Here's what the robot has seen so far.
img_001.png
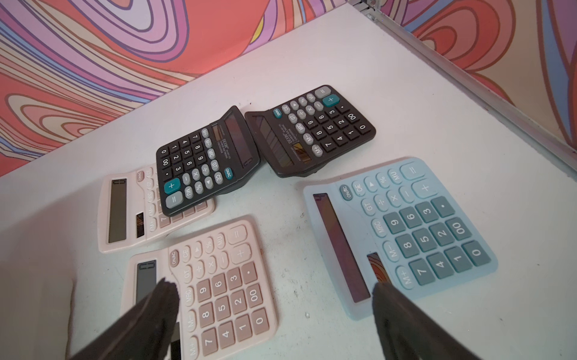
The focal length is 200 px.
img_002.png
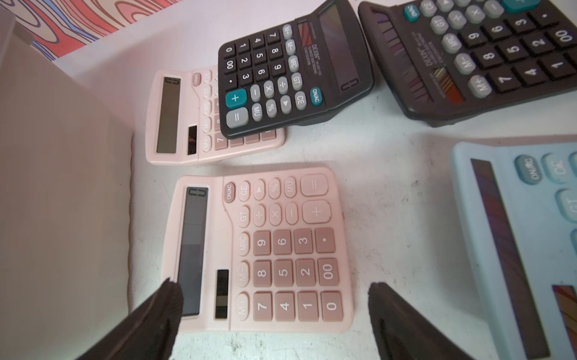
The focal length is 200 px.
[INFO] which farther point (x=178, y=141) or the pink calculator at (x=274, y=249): Point (x=178, y=141).
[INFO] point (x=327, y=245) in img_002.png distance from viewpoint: 16.4 cm.
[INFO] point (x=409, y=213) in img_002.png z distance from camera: 16.2 cm.
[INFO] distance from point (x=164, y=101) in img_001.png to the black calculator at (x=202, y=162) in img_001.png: 23.6 cm.
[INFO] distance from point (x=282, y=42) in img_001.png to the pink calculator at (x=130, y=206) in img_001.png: 40.1 cm.
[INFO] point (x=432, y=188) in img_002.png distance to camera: 16.2 cm.
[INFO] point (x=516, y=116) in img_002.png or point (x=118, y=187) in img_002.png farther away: Point (x=118, y=187) in img_002.png.
